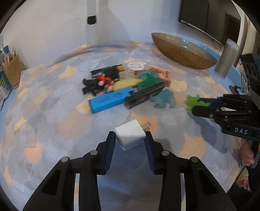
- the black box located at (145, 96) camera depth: 15cm
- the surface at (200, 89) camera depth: 21cm
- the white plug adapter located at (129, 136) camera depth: 11cm
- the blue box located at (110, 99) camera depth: 16cm
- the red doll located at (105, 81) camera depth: 16cm
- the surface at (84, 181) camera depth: 4cm
